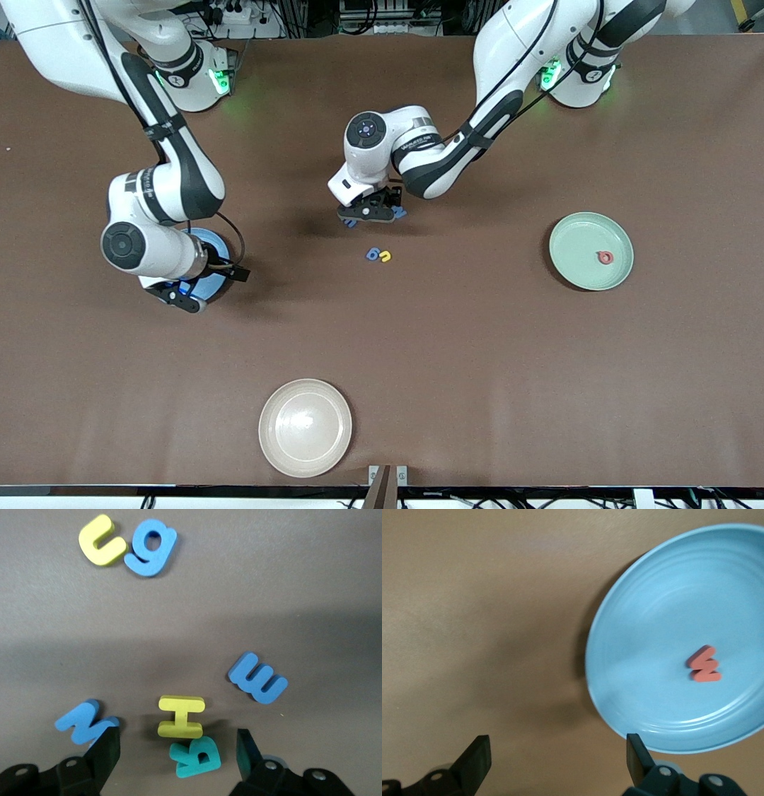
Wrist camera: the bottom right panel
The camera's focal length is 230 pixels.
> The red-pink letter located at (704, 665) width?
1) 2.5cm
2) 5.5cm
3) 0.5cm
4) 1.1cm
1
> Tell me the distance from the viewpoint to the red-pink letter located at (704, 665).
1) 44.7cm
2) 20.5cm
2
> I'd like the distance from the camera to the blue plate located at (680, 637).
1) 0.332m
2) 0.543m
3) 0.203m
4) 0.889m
3
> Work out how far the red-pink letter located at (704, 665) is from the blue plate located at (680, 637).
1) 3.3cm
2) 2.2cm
1
